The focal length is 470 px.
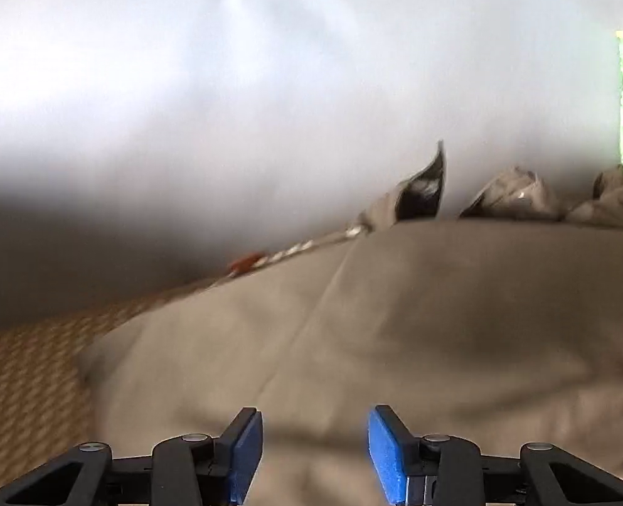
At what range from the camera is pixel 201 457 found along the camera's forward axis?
9.6 cm

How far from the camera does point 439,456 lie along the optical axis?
9.1 cm

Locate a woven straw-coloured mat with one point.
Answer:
(4, 383)

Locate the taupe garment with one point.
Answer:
[425, 331]

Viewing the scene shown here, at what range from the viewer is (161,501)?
0.070m

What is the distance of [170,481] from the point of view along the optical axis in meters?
0.077

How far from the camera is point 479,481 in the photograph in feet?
0.247

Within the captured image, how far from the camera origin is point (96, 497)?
0.070m

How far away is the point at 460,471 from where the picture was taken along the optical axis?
0.262ft

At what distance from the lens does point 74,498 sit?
2.64 inches

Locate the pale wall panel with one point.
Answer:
[237,98]
